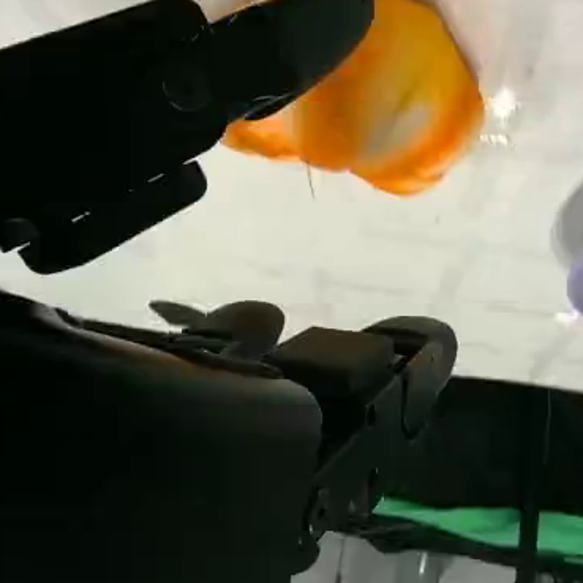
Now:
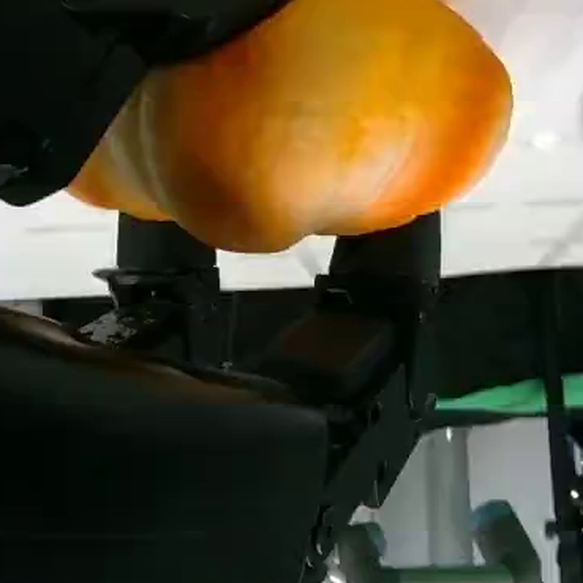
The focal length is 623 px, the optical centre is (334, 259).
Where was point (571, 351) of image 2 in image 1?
[550, 488]
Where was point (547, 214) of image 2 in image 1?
[531, 324]
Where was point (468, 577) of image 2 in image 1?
out of view
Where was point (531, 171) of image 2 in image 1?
[519, 278]
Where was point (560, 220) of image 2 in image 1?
[542, 332]
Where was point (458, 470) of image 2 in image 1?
out of view
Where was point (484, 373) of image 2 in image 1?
[465, 491]
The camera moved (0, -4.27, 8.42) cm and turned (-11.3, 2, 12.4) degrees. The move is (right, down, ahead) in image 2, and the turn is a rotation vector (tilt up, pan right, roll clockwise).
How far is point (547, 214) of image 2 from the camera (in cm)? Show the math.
In image 1: (531, 324)
Lens distortion: small
Without the rotation = (531, 324) rotated by (11.3, -2, -12.4) degrees = (504, 160)
Parallax in y = 160 − 214 = -54 px
Pixels from centre = 160 − 259 = -99 px
Depth = (focal length × move down − pixels from centre × move ahead) / parallax = (623 × (-4.27) − (-99) × 8.42) / (-54) = (-2660.21 − (-833.58)) / (-54) = -1826.63 / (-54) = 33.8 cm
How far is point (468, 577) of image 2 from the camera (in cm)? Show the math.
In image 1: out of view, so can't triangulate
Estimated depth ≈ 116.3 cm
